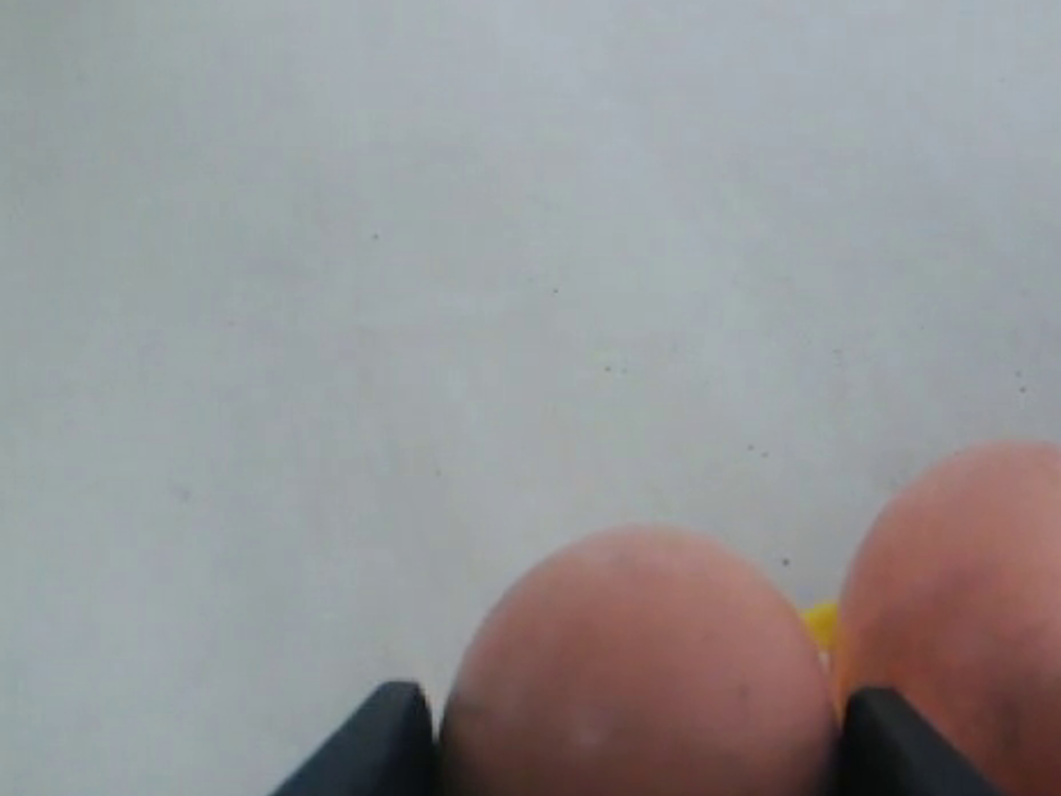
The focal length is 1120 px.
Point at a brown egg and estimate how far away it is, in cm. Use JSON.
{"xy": [641, 717], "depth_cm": 10.0}
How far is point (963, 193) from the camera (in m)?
0.32
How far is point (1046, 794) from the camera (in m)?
0.13
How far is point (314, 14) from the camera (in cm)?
37.4
